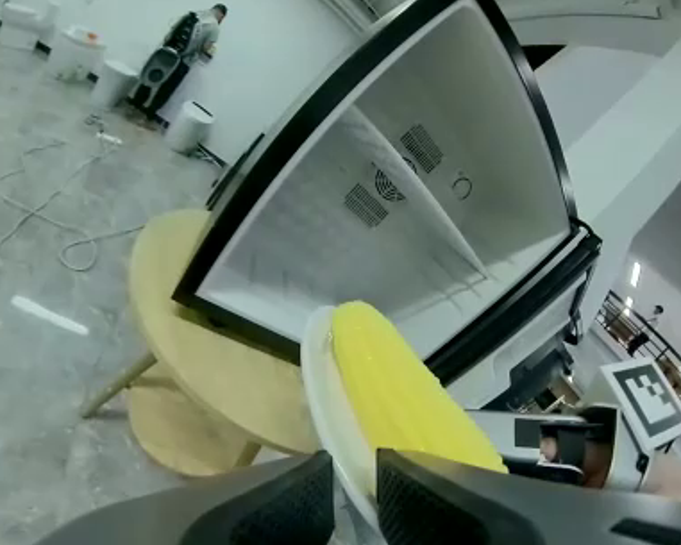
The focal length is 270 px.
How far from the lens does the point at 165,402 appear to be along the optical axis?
0.58m

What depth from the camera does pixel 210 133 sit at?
291.8 cm

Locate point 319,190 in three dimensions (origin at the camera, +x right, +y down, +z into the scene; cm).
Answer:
(-3.8, -14.5, 47.7)

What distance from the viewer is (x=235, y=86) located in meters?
2.72

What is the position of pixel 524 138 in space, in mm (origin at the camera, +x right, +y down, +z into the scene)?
(238, -186, 308)

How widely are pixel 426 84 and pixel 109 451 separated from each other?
1.17 m

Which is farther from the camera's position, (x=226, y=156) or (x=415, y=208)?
(x=226, y=156)

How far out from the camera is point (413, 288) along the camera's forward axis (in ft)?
1.82

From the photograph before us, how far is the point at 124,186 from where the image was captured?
1.57m

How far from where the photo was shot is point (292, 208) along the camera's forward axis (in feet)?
1.58

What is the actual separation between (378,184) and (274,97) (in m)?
3.08

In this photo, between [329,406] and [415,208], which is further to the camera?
[415,208]

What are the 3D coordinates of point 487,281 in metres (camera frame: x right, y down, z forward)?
(0.257, 0.010, 0.442)

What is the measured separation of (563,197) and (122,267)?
5.222 ft

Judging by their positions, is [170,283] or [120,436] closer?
[170,283]

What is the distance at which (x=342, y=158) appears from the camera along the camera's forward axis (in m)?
0.46

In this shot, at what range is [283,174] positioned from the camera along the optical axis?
250 millimetres

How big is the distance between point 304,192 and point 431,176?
242 mm

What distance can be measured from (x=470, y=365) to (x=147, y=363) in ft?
2.21

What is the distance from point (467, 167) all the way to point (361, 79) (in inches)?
14.39

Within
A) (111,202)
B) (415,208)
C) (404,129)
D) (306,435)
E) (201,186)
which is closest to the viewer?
(306,435)

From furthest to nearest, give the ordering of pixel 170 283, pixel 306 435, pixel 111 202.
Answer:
pixel 111 202, pixel 170 283, pixel 306 435

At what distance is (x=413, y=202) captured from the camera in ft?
1.70
